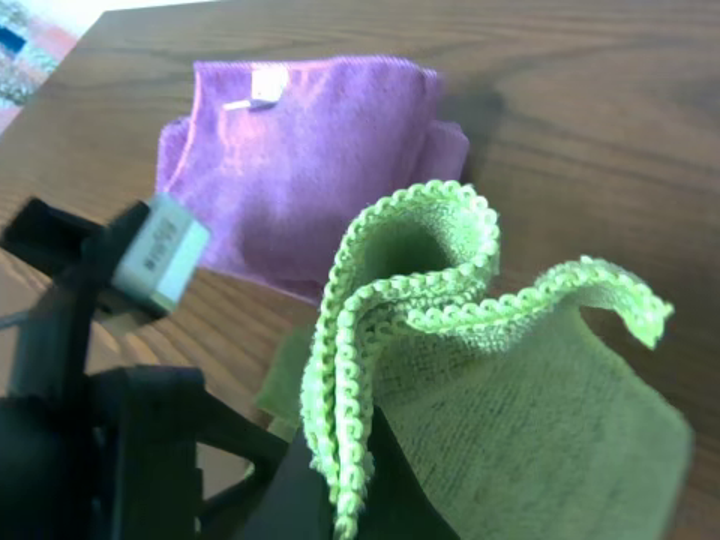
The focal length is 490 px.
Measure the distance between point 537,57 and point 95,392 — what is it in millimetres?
289

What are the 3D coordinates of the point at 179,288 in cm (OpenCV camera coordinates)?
(-6.1, 0.6, 16.0)

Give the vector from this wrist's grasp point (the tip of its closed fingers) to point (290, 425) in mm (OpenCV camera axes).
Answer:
(-30, 44, 149)

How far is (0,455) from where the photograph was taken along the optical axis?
11.3 cm

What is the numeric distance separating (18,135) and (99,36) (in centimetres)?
16.7

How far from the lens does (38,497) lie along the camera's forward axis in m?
0.113

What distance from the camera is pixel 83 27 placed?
0.825 meters

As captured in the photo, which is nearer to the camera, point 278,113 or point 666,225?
point 666,225

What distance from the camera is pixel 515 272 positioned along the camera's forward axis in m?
0.235

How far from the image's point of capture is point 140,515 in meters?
0.111

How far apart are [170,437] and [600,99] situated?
0.260 meters

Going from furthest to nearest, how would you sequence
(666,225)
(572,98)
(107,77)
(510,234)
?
(107,77)
(572,98)
(510,234)
(666,225)

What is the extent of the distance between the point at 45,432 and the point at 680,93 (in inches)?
11.74

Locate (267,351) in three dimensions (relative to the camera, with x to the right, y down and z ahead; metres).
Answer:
(-0.052, 0.046, 0.273)

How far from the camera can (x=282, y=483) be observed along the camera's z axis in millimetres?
68

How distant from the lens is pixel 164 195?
0.166 m

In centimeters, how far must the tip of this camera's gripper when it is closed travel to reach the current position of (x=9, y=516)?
8.0

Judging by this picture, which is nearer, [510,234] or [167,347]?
[510,234]

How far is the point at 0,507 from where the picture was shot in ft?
0.352

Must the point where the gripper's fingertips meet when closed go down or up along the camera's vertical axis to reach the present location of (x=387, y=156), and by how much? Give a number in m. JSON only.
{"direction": "up", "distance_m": 0.087}

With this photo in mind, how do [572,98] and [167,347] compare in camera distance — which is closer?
[572,98]

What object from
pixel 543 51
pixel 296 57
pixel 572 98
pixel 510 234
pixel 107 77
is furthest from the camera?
pixel 107 77

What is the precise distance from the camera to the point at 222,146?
11.10 inches

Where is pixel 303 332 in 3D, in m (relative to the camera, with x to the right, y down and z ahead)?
(-0.031, 0.034, 0.267)

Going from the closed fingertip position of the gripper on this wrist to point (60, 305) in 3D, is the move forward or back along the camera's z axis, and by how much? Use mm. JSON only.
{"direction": "forward", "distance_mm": 45}

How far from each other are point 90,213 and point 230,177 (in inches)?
8.91

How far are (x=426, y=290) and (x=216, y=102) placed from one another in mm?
235
